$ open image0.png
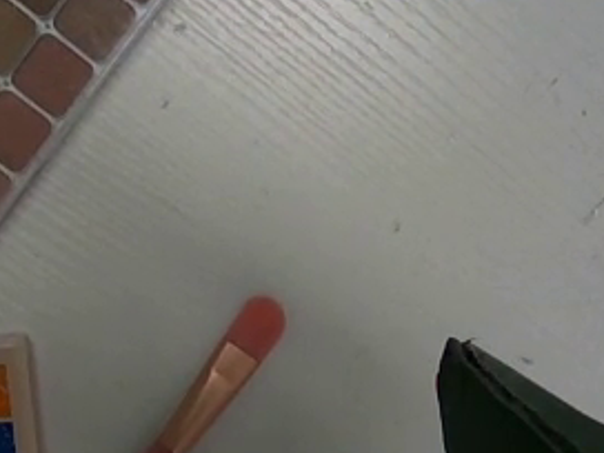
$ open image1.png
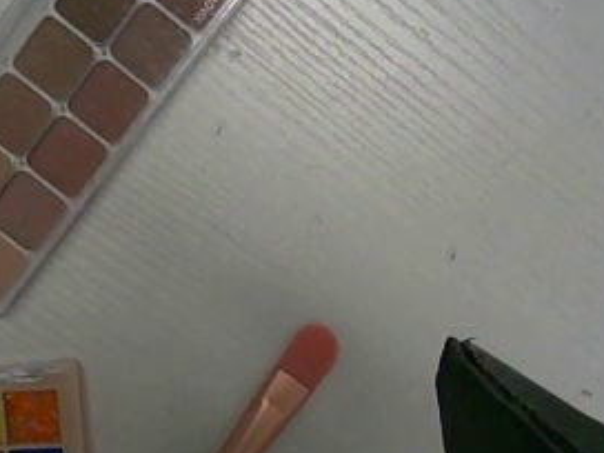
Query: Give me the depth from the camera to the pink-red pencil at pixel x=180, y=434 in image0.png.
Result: 276 mm
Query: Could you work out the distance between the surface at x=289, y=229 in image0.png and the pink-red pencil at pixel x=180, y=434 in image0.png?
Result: 74 mm
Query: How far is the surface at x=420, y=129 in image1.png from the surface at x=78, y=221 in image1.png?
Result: 109 mm
